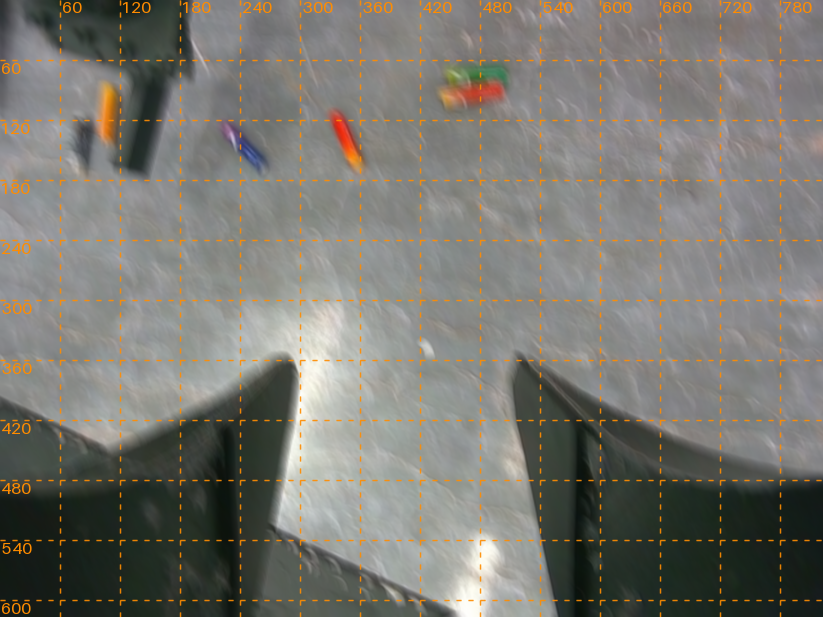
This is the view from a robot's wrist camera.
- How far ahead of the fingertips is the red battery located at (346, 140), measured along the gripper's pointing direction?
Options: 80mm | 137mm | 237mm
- 237mm
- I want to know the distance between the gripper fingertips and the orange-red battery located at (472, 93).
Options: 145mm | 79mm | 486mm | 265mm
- 265mm
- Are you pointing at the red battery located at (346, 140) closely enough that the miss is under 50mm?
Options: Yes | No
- No
